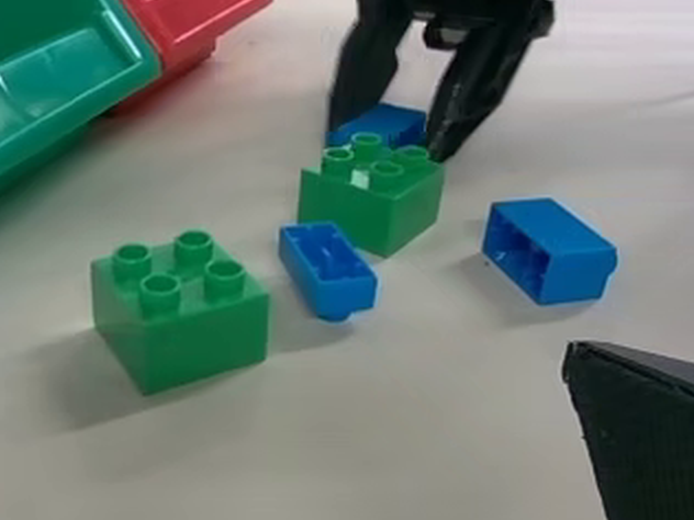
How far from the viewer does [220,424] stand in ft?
0.60

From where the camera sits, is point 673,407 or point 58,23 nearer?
point 673,407

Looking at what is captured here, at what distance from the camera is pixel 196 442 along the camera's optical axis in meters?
0.18

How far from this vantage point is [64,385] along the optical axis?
18.9 cm

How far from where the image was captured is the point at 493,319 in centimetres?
23.0

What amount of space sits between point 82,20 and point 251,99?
0.290 feet

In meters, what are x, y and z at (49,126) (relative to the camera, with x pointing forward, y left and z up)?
(0.246, 0.088, 0.040)

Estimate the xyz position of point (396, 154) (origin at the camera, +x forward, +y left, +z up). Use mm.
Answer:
(264, -14, 31)

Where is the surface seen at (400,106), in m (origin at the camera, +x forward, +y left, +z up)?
(0.339, -0.019, 0.058)

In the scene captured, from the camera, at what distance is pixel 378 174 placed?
0.25 m

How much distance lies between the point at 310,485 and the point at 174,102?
0.23m

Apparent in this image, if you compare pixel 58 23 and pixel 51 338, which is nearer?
pixel 51 338

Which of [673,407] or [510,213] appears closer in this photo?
[673,407]

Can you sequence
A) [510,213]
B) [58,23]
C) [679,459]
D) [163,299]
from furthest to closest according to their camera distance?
[58,23], [510,213], [163,299], [679,459]

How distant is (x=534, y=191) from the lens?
0.30 meters

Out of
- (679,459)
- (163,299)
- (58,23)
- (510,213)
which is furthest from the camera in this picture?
(58,23)

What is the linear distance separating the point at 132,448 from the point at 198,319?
3.2 centimetres

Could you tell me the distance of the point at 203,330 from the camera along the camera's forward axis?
0.19 metres

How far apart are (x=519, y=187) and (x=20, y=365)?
0.18 metres

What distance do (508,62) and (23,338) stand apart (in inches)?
7.90

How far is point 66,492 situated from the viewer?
159 mm

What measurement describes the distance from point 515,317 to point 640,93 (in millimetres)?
200

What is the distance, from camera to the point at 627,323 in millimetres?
232
